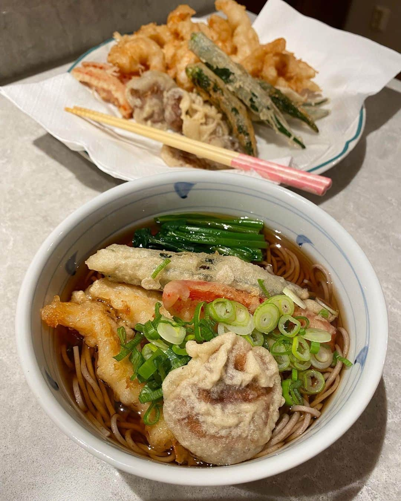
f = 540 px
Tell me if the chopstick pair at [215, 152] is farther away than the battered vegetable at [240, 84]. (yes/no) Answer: No.
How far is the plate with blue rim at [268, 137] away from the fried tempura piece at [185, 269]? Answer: 7.8 inches.
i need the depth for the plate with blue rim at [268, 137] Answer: 17.2 inches.
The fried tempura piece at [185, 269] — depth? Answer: 11.0 inches.
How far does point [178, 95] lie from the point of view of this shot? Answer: 16.8 inches.
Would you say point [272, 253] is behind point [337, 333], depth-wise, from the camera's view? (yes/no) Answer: Yes.
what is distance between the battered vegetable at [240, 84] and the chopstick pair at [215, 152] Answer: 3.7 inches.
